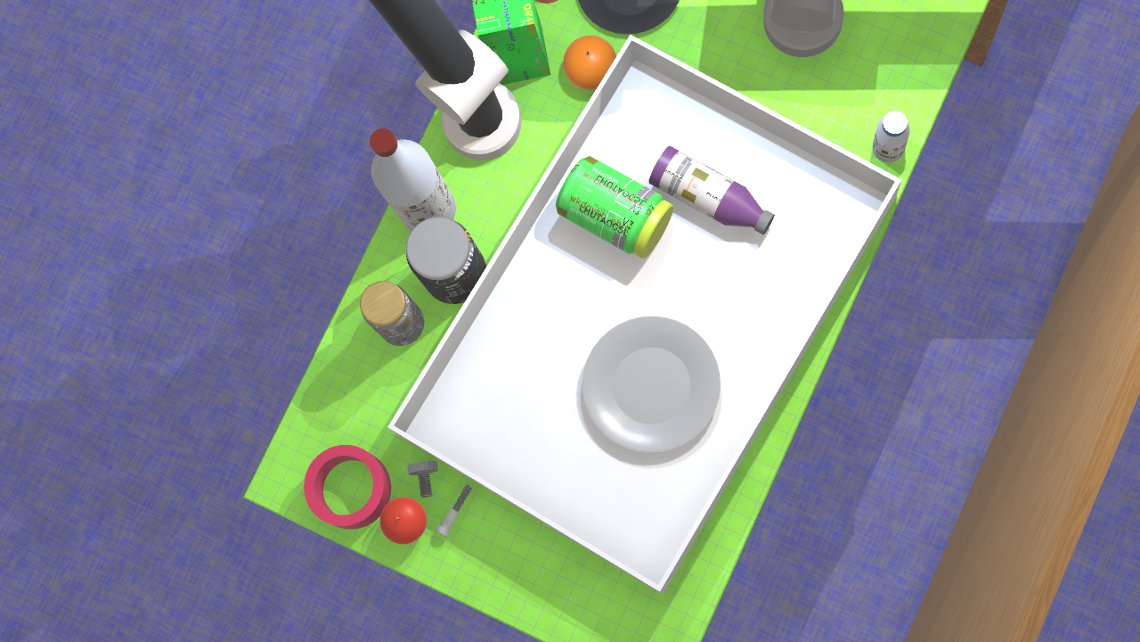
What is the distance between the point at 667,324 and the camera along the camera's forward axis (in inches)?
88.51

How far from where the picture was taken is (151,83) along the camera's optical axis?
130.93 inches

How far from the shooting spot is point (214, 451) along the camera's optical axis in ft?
10.384

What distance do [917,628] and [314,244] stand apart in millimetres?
1283

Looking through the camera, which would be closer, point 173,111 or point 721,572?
point 721,572

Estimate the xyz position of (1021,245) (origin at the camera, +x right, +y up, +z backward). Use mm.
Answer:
(804, 134, -3097)

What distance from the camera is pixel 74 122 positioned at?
130.90 inches

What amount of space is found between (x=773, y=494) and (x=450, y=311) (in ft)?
3.158

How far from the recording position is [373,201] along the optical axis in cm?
323.3

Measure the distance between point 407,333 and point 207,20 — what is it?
1340 mm

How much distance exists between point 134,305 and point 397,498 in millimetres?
1207

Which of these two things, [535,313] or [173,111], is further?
[173,111]

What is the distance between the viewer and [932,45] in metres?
2.310

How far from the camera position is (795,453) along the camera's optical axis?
10.042 ft

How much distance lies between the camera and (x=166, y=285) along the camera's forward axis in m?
3.239

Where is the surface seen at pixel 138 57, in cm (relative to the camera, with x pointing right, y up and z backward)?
(-82.8, 50.5, -333.9)

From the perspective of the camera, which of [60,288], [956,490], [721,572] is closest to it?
[721,572]
